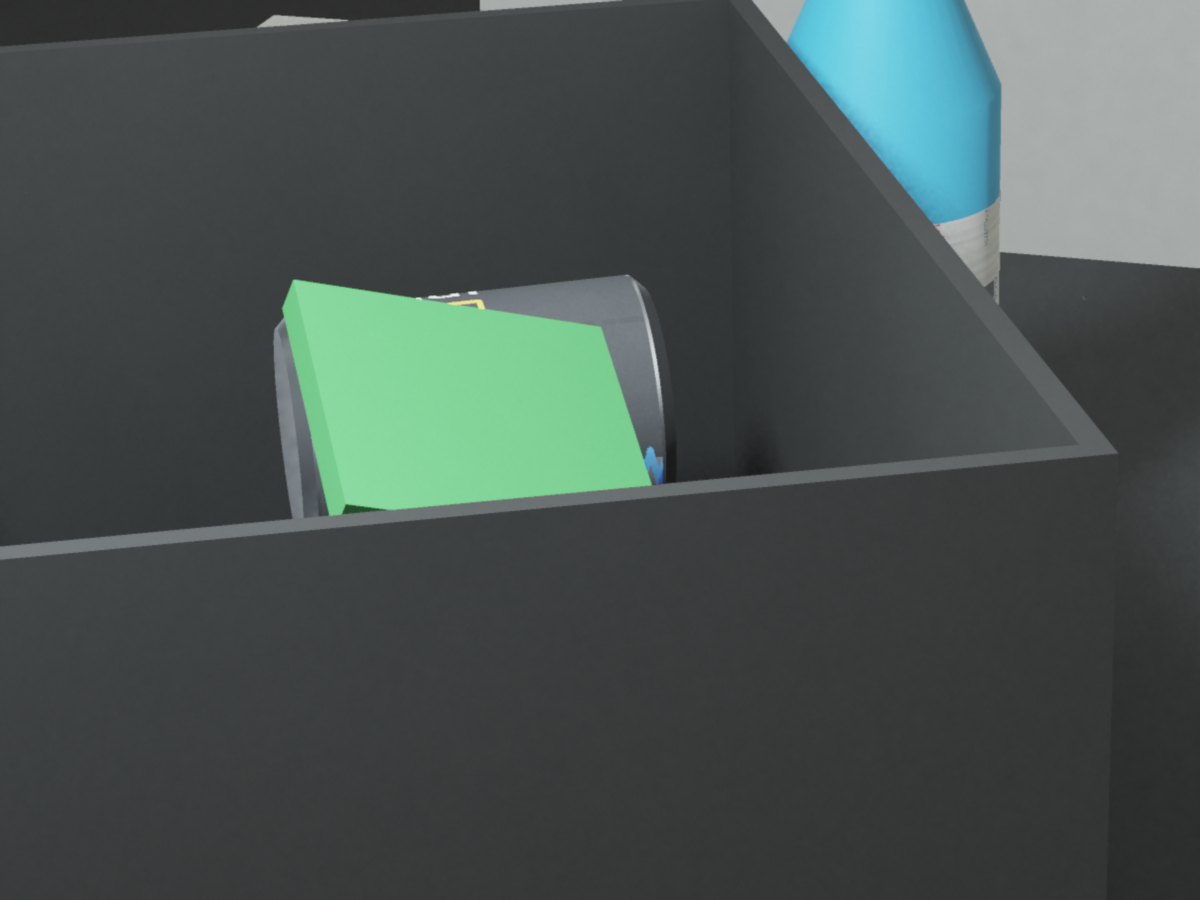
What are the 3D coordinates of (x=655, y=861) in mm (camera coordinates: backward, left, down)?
(-880, -13, 95)

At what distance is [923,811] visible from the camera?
34.96 inches

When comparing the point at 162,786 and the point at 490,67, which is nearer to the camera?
the point at 162,786

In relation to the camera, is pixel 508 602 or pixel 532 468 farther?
pixel 532 468

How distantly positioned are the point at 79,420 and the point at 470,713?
407 millimetres

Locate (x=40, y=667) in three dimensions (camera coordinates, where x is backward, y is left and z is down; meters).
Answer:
(-0.835, 0.122, 0.048)

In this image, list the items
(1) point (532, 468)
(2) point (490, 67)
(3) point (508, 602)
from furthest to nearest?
1. (2) point (490, 67)
2. (1) point (532, 468)
3. (3) point (508, 602)

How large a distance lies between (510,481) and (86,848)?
0.559ft

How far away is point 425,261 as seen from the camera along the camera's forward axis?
1.234 metres

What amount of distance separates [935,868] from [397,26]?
412mm

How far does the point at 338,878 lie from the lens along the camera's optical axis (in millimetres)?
867

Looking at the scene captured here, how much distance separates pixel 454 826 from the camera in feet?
2.846

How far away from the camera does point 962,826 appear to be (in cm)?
89.1

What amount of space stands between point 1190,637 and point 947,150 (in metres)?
0.193

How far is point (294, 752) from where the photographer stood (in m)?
0.853

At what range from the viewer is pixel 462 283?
48.80 inches

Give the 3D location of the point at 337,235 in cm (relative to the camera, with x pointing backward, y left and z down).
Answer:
(-122.6, 8.4, -6.9)

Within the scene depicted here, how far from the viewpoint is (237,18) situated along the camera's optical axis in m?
5.074

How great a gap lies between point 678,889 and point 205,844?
11.1 cm

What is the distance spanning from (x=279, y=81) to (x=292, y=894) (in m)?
0.402

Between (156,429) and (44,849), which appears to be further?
(156,429)

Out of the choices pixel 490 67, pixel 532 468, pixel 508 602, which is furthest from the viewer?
pixel 490 67

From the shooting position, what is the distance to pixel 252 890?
0.864 meters
